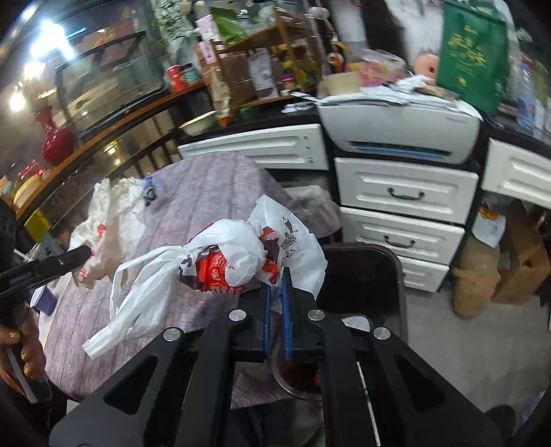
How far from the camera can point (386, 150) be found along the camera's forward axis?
1.562 ft

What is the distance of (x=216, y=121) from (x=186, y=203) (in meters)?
0.632

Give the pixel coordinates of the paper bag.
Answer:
[110,220]

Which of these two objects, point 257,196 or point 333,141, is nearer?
point 257,196

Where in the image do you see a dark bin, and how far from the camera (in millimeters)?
(362, 272), 444 millimeters

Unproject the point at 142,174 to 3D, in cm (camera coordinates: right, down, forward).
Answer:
(-104.8, -38.0, 138.1)

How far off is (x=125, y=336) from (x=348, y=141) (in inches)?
23.35

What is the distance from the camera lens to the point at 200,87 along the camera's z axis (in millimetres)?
1008

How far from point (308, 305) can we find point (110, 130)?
3.548 ft

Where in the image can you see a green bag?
[472, 52]

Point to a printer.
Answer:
(399, 134)

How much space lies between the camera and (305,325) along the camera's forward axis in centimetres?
7.4

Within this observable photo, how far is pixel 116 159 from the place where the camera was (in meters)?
1.193

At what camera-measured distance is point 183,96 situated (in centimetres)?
102.2

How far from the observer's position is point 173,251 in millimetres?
96

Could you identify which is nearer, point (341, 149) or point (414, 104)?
point (414, 104)

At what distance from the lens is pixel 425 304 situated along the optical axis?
70.0cm

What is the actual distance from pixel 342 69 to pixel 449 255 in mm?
798

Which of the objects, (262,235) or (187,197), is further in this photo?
(187,197)

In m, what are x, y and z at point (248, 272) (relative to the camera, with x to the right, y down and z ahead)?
(-0.012, 0.022, 0.092)

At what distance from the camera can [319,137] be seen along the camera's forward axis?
56.4cm
